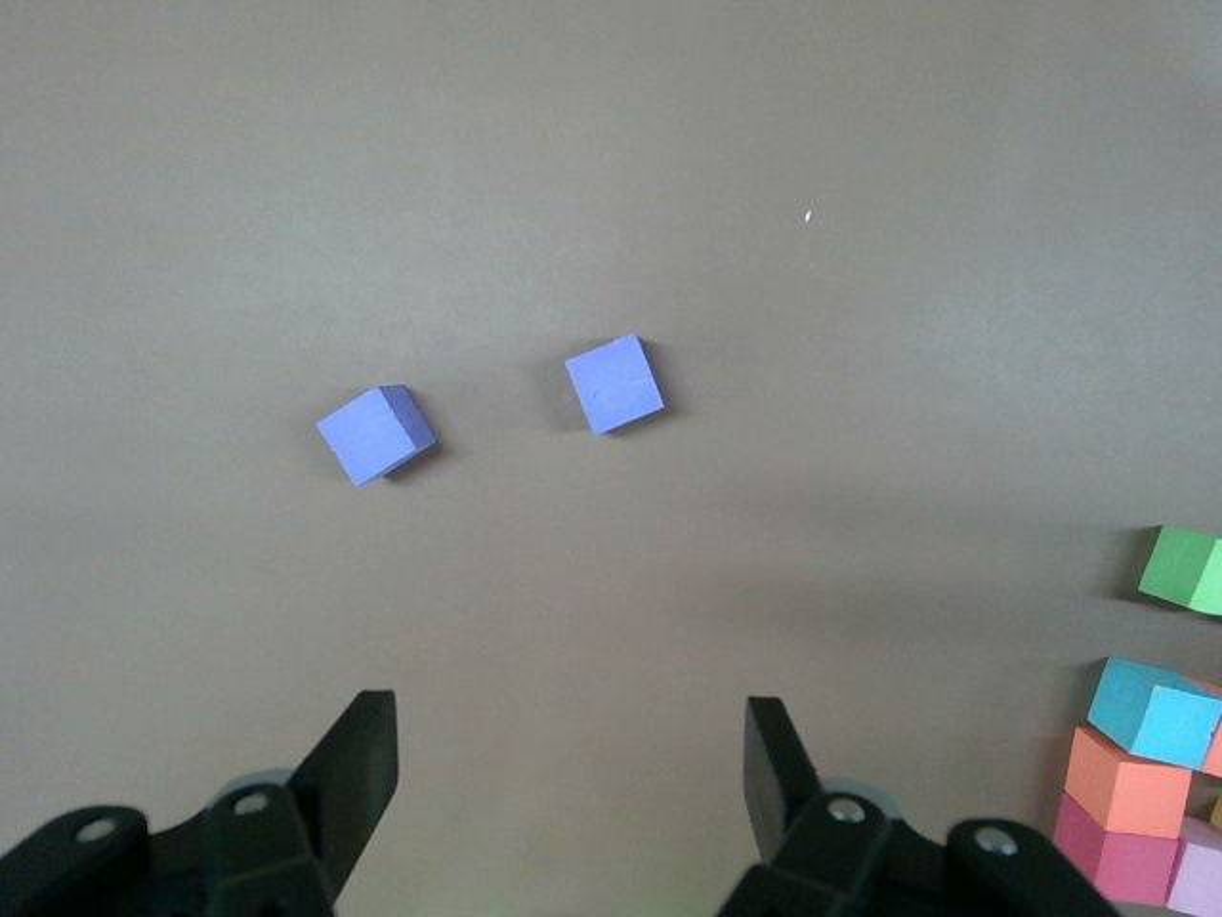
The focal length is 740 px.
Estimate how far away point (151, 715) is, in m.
0.684
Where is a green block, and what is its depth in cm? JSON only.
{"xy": [1180, 574], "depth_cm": 59.6}
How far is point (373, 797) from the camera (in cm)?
14.2
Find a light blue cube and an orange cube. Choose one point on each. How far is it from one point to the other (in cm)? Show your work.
Light blue cube: pixel (379, 430), depth: about 58.4 cm
Orange cube: pixel (1131, 793), depth: about 60.3 cm
Gap in the image plane: about 67.9 cm
Depth gap = 60.3 - 58.4 = 1.9 cm
Straight-line distance = sqrt(gap in the image plane^2 + depth gap^2) = sqrt(67.9^2 + 1.9^2) = 67.9 cm
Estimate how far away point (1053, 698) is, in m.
0.654
